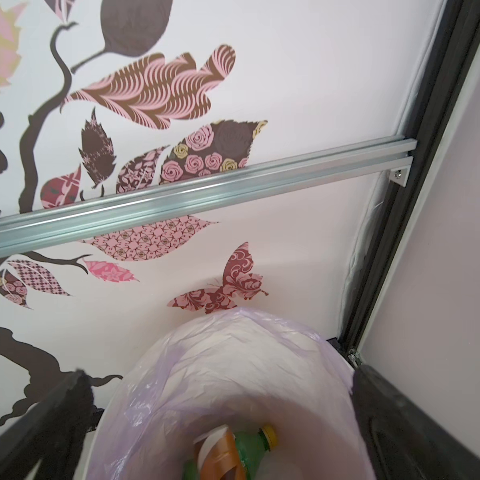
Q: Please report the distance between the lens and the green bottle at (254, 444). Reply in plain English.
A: The green bottle at (254, 444) lies at roughly 43.6 centimeters from the camera.
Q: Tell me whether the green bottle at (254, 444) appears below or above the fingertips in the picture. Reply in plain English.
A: The green bottle at (254, 444) appears below the fingertips in the picture.
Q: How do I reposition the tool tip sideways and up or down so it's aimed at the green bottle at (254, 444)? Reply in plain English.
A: The planar move that aligns the end effector with the green bottle at (254, 444) is 5.8 centimeters to the right and 40.2 centimeters down.
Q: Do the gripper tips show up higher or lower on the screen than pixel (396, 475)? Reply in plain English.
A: The gripper tips are higher in the image.
